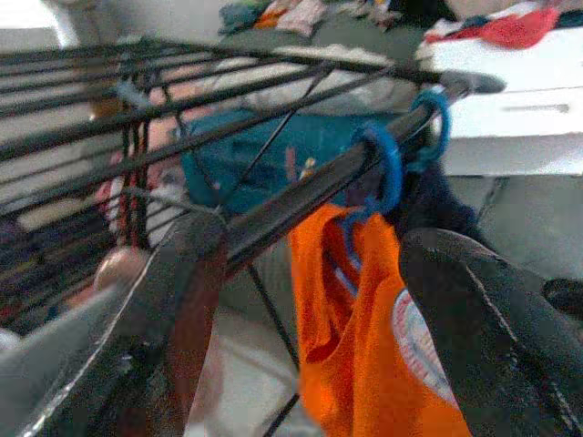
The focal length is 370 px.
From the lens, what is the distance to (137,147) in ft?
3.149

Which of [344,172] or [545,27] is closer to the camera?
[344,172]

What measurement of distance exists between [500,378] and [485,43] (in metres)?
0.799

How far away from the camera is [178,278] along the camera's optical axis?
0.068 m

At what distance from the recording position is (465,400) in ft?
0.236

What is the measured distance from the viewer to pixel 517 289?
0.218ft

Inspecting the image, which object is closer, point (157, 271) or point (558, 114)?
point (157, 271)

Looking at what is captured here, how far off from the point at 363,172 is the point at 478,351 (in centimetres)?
18.3

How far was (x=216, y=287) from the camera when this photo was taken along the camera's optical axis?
88 millimetres

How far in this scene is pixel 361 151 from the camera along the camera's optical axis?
0.807 feet

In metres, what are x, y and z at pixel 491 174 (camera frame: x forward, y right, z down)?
(0.817, 0.430, -0.099)

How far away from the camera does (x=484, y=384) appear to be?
67 mm

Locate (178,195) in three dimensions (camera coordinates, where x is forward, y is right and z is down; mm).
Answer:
(1144, -364, -74)

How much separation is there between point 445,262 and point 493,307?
1.5 cm

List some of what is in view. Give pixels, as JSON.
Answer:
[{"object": "blue plastic hanger hook", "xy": [388, 163]}]

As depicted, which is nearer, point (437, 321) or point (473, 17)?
point (437, 321)

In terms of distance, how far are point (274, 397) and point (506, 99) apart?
889 mm

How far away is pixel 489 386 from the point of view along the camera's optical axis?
2.56 inches
